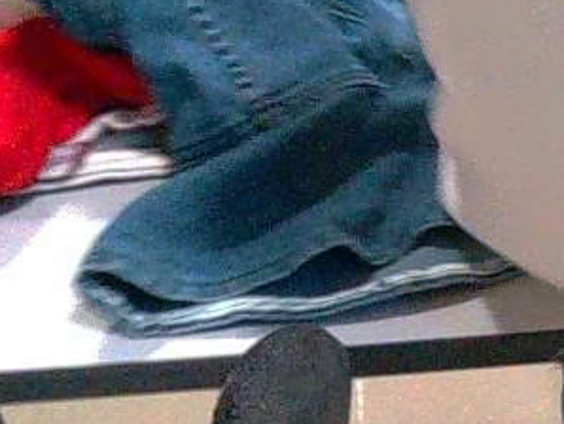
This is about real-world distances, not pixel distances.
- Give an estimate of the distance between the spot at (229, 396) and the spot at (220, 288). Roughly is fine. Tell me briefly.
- It's about 19 centimetres.
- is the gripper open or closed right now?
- can't really tell, since not enough of the gripper is in view.
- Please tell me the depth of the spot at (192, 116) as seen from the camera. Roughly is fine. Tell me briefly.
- The depth is 34 centimetres.
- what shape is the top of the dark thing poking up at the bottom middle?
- it's rounded, like a dome.
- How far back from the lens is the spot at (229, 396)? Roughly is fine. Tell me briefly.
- Depth: 8 centimetres.
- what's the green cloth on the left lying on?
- that cloth is red, not green, and it's on a white surface
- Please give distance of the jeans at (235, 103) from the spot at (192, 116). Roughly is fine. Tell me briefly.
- It's about 2 centimetres.
